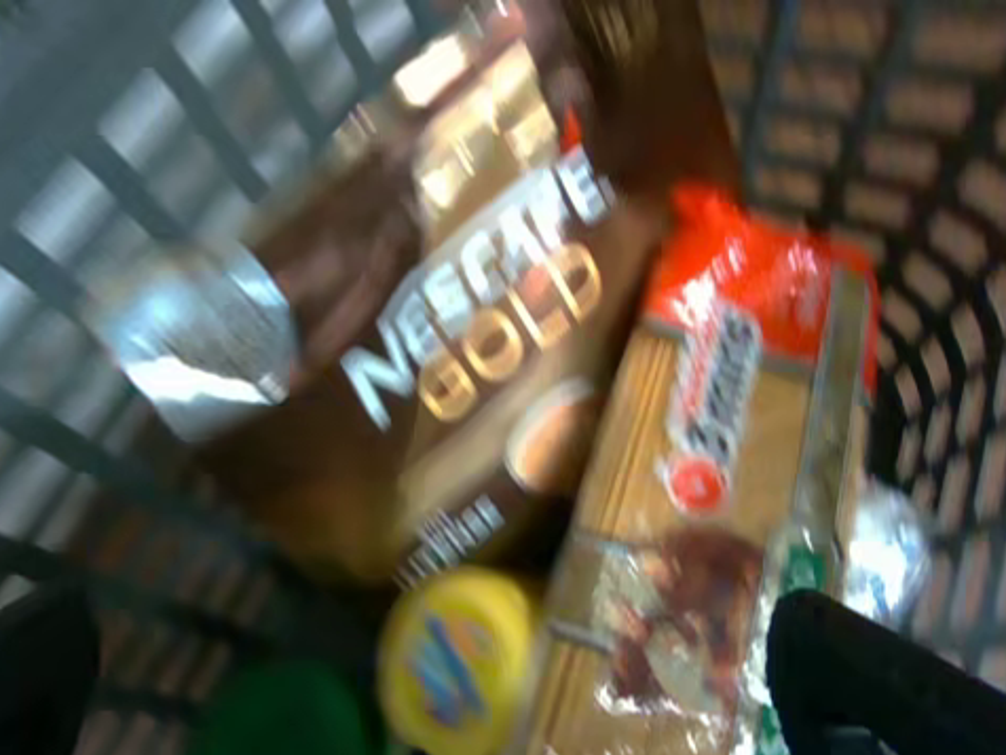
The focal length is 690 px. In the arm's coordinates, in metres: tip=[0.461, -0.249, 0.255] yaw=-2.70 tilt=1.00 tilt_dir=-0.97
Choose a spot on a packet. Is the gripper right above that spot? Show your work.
Packet: pixel (717, 493)
Going straight down, the gripper lands at: (517, 697)
Error right in the image ≈ 0.060 m
Error up in the image ≈ 0.052 m
Image right, in the arm's axes = (cos(yaw), sin(yaw)) = (cos(-2.70), sin(-2.70)) = (-0.904, -0.427)
Image up, in the arm's axes = (-sin(yaw), cos(yaw)) = (0.427, -0.904)
Move = error right × image right + error up × image up = 0.060 × (-0.904, -0.427) + 0.052 × (0.427, -0.904) = (-0.032, -0.073) m
Target = tip + move = (0.461, -0.249) + (-0.032, -0.073) = (0.429, -0.322) m
Length of the move = √((-0.032)² + (-0.073)²) = 0.080 m
Lined up (within 0.02 m)? 0.080 ≥ 0.02, so no
